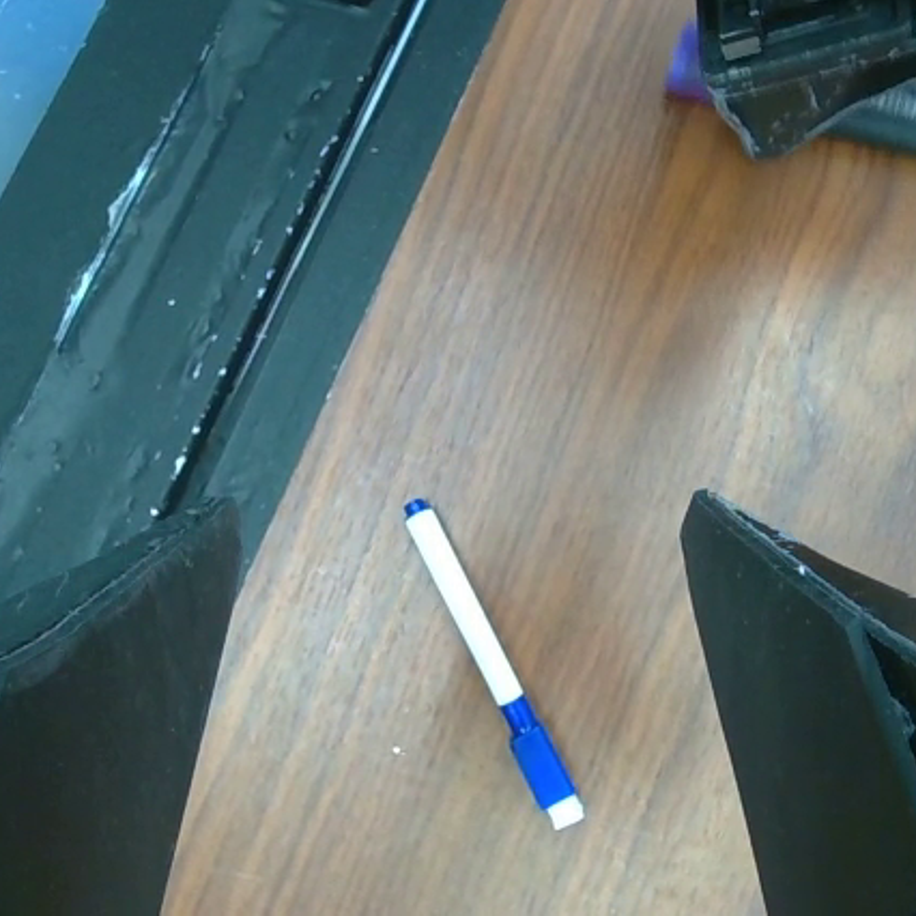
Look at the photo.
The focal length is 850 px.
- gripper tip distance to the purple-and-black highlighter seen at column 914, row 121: 9.3 in
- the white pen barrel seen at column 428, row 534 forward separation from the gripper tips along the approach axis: 2.6 in
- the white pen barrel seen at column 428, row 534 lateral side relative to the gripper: left
